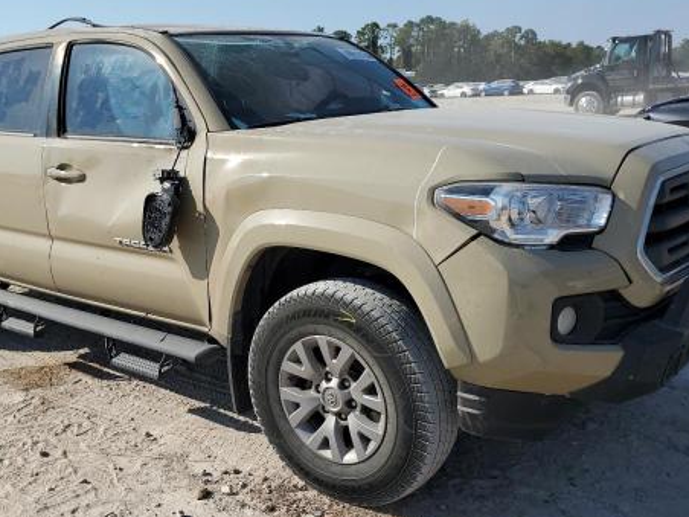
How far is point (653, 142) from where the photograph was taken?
10.4 feet

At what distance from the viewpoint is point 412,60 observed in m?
7.21

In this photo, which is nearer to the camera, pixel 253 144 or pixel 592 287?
pixel 592 287

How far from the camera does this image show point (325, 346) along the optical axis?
3.16 m

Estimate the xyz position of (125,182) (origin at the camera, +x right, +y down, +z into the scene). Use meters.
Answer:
(-1.02, -0.36, 3.78)

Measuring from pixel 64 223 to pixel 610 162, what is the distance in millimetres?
2618

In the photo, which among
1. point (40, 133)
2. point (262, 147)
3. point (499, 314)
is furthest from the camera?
point (40, 133)

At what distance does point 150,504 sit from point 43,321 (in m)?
1.87

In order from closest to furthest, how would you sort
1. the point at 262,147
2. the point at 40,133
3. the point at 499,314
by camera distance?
1. the point at 499,314
2. the point at 262,147
3. the point at 40,133

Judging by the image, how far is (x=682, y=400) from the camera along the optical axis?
4.21m

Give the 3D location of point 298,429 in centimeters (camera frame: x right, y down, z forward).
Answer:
(-19, 69, 332)

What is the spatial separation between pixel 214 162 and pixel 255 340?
77 cm

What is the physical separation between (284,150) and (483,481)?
161cm

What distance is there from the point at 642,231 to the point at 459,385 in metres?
0.81

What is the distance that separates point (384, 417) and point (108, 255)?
1.67 m

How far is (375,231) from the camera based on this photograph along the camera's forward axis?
2946 millimetres

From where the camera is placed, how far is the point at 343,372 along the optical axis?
3147 mm

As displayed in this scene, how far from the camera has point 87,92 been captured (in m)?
4.17

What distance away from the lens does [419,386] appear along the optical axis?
2926 mm

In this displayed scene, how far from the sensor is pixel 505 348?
8.96ft

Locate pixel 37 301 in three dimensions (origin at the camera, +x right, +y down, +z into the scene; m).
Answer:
(-1.78, 0.25, 4.66)

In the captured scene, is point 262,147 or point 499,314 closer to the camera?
point 499,314

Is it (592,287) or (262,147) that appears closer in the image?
(592,287)
